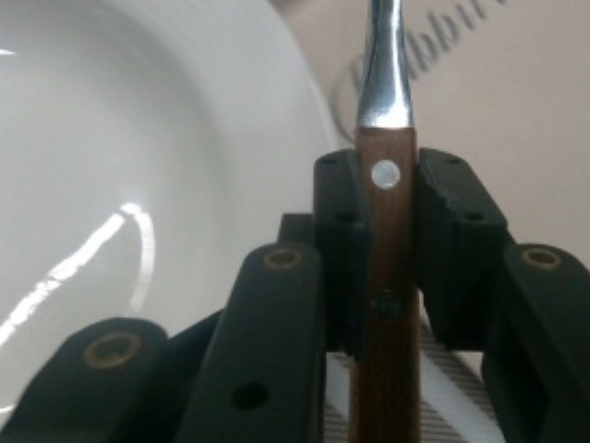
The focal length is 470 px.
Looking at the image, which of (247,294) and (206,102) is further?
(206,102)

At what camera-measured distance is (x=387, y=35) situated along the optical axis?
0.356 feet

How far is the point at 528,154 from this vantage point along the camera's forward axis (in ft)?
0.562

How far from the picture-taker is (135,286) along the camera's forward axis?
149 millimetres

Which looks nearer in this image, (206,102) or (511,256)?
(511,256)

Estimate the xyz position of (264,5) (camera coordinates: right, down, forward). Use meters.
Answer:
(-0.008, -0.063, 0.141)

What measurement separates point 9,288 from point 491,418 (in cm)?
15.8

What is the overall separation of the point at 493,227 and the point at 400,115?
0.039 metres

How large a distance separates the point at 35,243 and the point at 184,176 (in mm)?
48

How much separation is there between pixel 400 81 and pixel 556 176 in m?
0.100

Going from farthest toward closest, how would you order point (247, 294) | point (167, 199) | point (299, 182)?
1. point (167, 199)
2. point (299, 182)
3. point (247, 294)

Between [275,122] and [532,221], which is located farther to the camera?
[532,221]

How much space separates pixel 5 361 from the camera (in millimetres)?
143

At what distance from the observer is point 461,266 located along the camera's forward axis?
0.267ft

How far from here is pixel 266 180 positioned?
0.442ft

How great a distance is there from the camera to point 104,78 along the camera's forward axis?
0.156 meters

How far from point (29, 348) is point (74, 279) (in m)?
0.023

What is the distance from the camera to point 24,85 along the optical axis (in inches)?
6.19

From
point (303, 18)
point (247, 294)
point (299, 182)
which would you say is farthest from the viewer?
point (303, 18)

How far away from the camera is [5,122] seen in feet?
0.511

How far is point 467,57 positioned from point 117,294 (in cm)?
15.1

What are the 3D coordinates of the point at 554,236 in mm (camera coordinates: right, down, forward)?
(98, 6, 166)

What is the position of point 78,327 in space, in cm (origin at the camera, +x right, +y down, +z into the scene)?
(-6.3, 3.1, 14.5)
